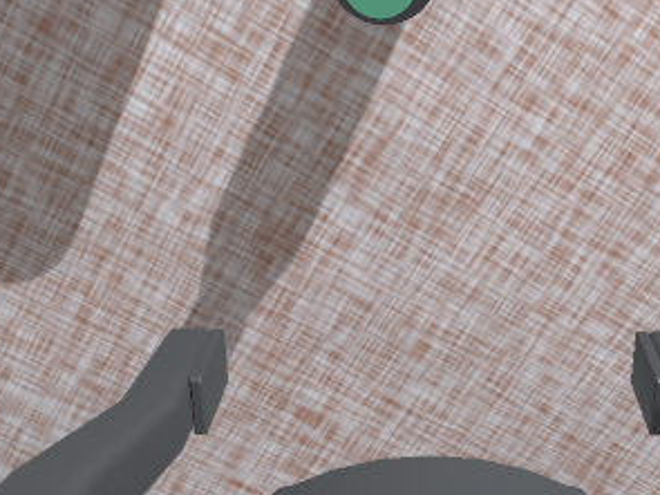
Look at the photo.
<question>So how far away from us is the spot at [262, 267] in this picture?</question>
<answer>55.8cm.</answer>
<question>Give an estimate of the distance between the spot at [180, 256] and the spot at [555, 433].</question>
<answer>26.1cm.</answer>
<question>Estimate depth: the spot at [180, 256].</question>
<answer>56.0cm.</answer>
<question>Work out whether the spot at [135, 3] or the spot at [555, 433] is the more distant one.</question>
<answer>The spot at [555, 433].</answer>
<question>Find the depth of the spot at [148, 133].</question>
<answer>53.2cm.</answer>
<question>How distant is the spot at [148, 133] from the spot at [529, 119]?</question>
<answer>21.2cm.</answer>
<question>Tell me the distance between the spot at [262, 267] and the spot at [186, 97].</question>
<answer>10.8cm.</answer>
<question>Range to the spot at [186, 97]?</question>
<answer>52.2cm.</answer>
